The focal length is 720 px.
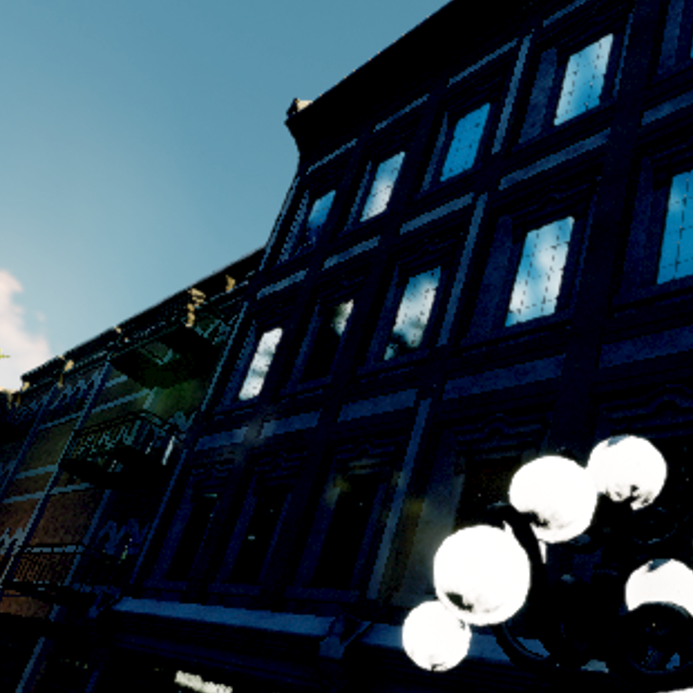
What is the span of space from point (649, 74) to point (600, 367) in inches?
150

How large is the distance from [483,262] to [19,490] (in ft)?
54.9

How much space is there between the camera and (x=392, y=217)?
10770mm

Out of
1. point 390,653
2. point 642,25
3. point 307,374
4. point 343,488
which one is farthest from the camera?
point 307,374

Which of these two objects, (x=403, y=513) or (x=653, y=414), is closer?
(x=653, y=414)

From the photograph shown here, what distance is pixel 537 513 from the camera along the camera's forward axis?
200 cm

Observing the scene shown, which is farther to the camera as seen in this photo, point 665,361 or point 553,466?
point 665,361

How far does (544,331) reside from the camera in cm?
750

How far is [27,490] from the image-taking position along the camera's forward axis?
19504mm

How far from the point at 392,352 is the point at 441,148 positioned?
3.70m

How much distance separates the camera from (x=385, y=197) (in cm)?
1176

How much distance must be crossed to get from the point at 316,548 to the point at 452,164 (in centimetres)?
593

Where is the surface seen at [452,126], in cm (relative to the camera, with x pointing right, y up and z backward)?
(155, 317, -1143)

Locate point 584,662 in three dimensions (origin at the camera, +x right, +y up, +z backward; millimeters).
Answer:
(693, -921, -2000)

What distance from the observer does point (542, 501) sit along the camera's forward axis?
78.6 inches

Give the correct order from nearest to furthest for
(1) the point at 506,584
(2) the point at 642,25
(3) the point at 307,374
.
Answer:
(1) the point at 506,584 < (2) the point at 642,25 < (3) the point at 307,374

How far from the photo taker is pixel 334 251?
38.0 ft

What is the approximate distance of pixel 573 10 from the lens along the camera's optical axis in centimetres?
1048

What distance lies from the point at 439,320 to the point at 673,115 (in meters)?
3.02

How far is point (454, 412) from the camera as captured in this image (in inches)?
293

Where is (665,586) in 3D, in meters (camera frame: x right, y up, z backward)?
(1.08, -0.82, -2.39)

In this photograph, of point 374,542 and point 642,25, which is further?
point 642,25

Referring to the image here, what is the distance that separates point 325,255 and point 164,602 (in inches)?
231
